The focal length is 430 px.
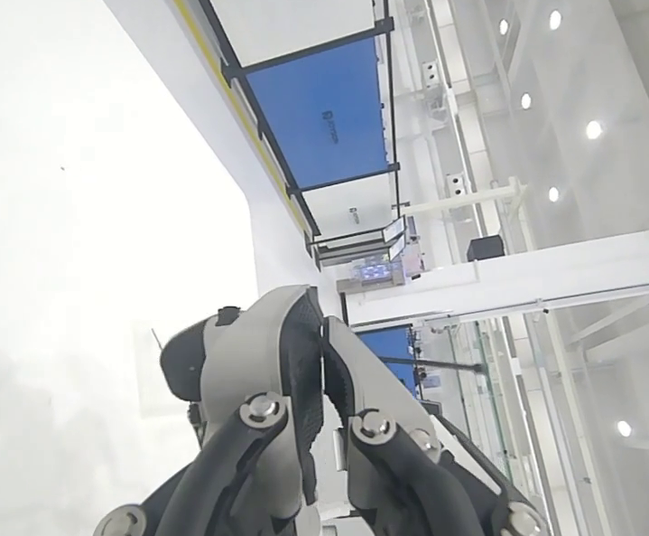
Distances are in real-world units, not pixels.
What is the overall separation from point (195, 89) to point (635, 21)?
3.803m

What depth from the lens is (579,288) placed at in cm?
341.6

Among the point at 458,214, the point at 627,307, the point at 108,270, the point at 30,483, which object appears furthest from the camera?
the point at 458,214

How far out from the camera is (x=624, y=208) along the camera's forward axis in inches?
153.04

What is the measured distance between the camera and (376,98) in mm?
2884

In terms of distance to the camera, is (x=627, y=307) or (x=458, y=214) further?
(x=458, y=214)

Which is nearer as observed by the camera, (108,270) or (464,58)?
(108,270)

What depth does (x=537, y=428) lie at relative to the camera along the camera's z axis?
5.065m

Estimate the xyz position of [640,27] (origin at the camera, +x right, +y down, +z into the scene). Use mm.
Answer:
(2624, -1977, 3635)

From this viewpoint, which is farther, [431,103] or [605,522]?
[431,103]

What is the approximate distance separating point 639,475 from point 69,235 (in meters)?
5.199

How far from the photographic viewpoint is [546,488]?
189.96 inches

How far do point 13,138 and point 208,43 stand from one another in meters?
2.404

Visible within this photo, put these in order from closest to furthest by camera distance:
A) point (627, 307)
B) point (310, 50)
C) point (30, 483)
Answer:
1. point (30, 483)
2. point (310, 50)
3. point (627, 307)

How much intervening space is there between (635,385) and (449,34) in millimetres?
4936

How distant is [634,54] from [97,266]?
4787mm

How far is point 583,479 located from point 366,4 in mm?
5242

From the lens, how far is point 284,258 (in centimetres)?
324.3

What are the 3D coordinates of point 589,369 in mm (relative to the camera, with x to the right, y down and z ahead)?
(3107, 1194, 4656)

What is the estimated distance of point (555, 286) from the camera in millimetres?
3543

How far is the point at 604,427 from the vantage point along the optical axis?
435.4cm

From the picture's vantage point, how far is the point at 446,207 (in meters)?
5.301

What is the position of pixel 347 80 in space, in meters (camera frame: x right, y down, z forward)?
(0.143, -1.162, 2.731)
